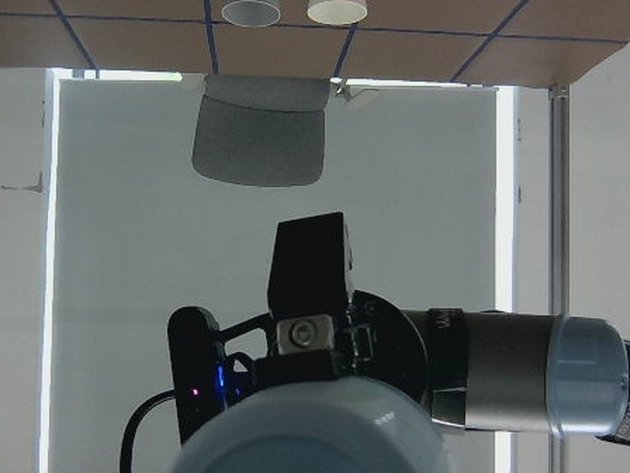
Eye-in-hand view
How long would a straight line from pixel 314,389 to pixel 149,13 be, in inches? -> 40.1 in
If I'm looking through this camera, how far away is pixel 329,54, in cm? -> 122.7 cm
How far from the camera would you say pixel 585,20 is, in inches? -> 43.0 in
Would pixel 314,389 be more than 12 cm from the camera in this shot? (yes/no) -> yes
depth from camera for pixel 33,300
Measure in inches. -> 92.2 in
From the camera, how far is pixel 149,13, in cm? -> 105.9 cm
